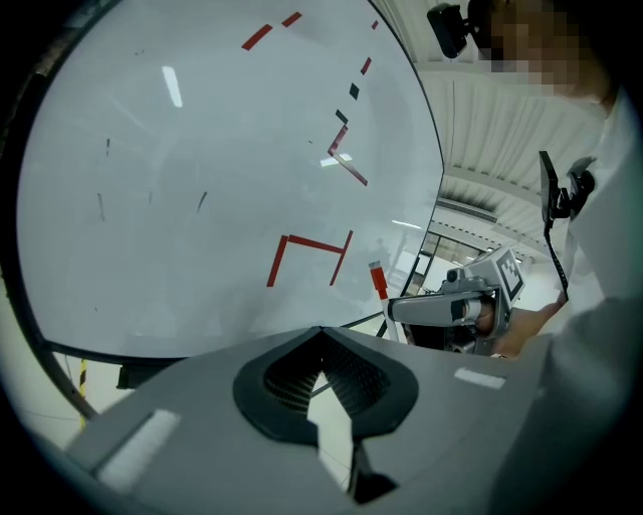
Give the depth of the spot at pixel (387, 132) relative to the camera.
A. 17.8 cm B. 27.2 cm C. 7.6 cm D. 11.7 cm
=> B. 27.2 cm
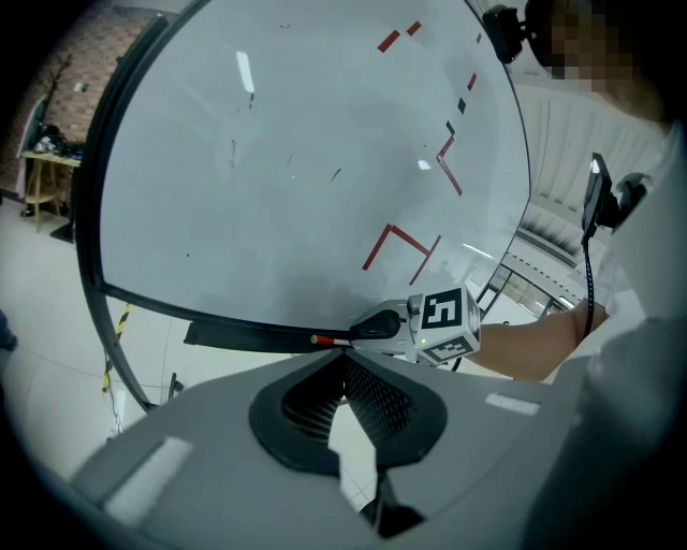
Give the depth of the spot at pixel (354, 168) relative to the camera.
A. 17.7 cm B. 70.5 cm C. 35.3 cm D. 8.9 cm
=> A. 17.7 cm
